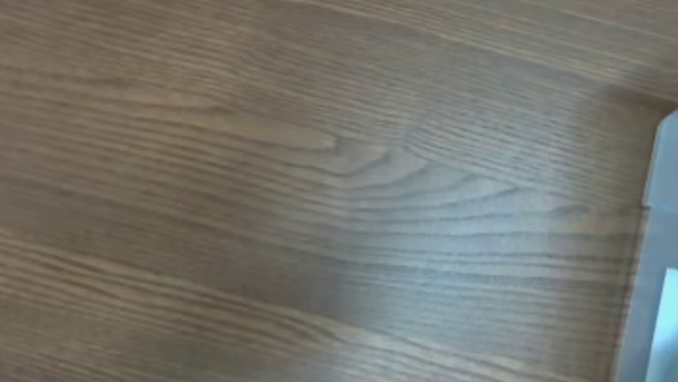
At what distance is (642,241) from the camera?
0.433 metres

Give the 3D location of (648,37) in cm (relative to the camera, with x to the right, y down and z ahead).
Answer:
(22.8, -11.3, 44.6)

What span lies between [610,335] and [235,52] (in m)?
0.331

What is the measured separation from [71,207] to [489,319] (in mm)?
298

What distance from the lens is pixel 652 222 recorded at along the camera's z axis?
1.422 ft

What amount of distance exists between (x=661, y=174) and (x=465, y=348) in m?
0.188

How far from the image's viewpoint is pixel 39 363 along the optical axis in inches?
16.57

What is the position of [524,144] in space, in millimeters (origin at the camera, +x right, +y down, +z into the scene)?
(133, -33, 438)

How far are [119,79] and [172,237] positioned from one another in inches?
4.57

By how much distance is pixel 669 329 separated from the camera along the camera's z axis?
426mm

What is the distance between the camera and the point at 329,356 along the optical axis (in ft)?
1.392

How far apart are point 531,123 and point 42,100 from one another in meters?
0.341

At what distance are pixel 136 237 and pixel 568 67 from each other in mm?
327

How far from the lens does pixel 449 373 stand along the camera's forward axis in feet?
1.392

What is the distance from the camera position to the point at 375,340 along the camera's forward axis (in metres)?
0.425

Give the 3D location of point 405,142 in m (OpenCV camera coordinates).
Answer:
(0.048, -0.034, 0.437)

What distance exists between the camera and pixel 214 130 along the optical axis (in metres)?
0.436

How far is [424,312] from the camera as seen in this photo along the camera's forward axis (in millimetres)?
428
